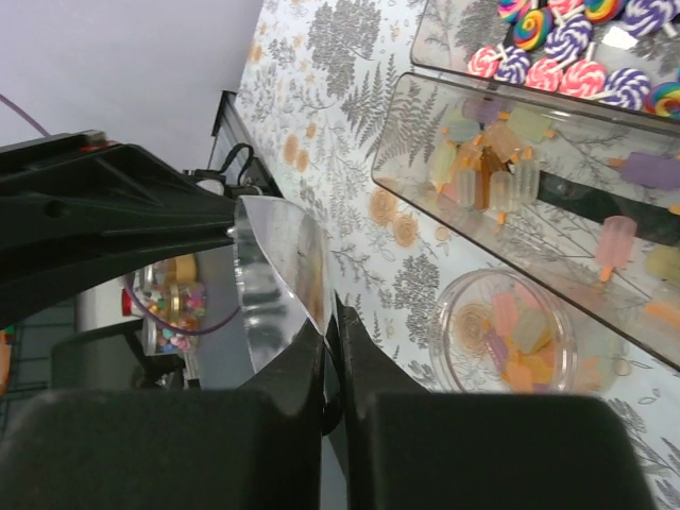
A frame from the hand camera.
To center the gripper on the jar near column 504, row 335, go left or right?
Right
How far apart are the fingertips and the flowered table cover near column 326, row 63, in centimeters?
Approximately 42 centimeters
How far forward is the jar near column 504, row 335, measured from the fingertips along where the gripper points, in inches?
Approximately 2 inches
